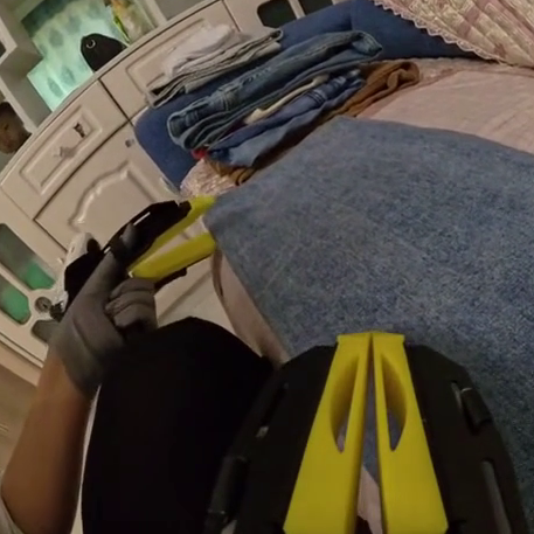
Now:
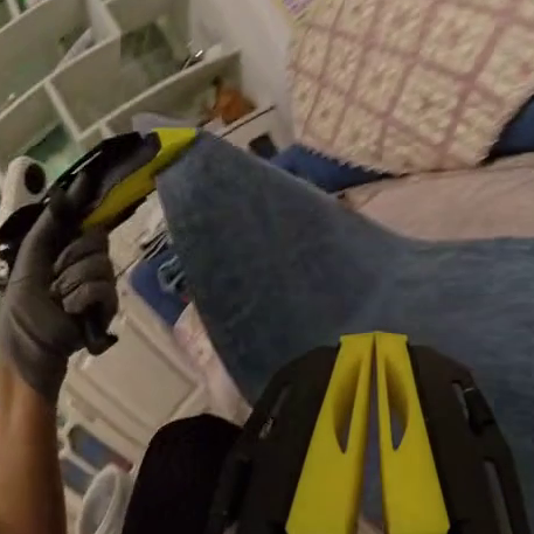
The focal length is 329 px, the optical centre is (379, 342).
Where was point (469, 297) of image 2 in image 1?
out of view
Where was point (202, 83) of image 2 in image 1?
out of view
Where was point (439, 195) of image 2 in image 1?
out of view
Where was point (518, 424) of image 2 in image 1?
out of view
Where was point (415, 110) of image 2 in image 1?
out of view
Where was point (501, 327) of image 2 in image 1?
out of view
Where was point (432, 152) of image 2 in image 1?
out of view
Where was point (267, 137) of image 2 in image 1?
out of view
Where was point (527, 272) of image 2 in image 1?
out of view
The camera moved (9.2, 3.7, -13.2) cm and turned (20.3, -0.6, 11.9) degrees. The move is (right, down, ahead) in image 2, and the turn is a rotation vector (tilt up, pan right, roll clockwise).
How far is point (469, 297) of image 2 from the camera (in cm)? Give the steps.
Same point in image 1: out of view, so can't triangulate
Estimated depth ≈ 45.7 cm
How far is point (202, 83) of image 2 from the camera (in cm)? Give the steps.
Same point in image 1: out of view, so can't triangulate
Estimated depth ≈ 175.1 cm
